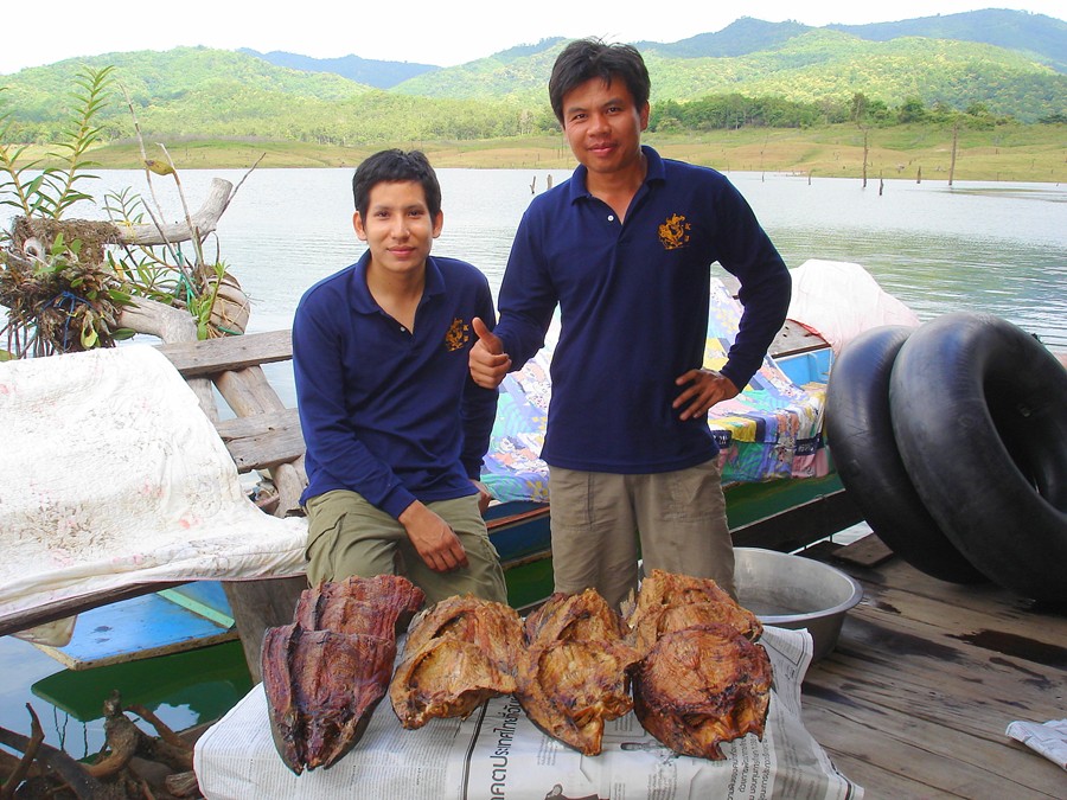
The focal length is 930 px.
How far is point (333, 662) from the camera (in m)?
1.446
